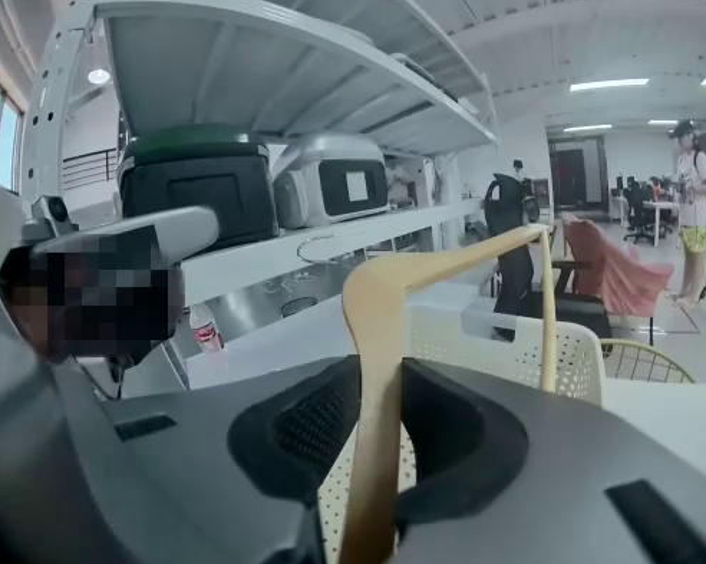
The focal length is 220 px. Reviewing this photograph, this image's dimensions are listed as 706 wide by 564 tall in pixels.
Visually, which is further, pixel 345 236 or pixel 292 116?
pixel 292 116

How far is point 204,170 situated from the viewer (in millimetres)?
305

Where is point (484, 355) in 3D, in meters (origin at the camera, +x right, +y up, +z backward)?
(0.168, -0.101, -0.250)

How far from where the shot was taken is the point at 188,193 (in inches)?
11.87

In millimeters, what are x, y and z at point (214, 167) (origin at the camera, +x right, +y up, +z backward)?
(-244, 186, -314)

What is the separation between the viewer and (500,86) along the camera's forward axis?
6.827ft

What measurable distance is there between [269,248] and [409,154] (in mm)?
1456

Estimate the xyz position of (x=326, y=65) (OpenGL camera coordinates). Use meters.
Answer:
(-0.086, 0.521, -0.379)

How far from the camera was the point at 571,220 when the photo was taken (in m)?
0.909

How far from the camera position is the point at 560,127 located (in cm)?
258.6

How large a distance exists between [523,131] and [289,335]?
5343 millimetres

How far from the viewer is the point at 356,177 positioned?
54.4 cm

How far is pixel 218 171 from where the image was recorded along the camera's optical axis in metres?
0.321

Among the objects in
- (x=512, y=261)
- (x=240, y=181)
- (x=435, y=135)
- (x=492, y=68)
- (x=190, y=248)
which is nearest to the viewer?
(x=190, y=248)

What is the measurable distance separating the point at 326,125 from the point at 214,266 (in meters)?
0.821

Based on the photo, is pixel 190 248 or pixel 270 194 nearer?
pixel 190 248

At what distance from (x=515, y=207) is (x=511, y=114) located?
4405 mm

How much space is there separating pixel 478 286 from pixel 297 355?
32.15 inches

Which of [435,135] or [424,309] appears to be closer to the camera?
[424,309]

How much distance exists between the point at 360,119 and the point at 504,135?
15.217ft

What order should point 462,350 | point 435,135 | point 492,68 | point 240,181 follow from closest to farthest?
point 462,350, point 240,181, point 435,135, point 492,68

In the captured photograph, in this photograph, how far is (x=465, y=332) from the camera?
0.271 metres

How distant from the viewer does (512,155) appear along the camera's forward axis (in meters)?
3.291
